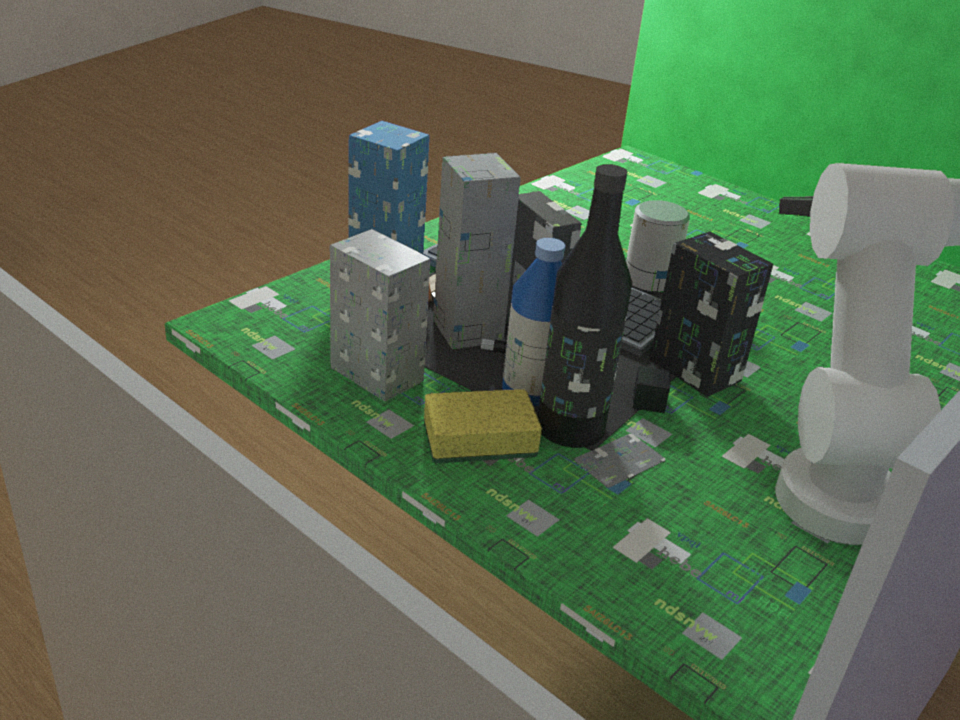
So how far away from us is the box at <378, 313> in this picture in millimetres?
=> Approximately 1036 millimetres.
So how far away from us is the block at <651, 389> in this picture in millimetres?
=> Approximately 1093 millimetres.
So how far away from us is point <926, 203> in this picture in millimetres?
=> Approximately 897 millimetres.
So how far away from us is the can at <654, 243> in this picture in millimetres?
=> Approximately 1301 millimetres.
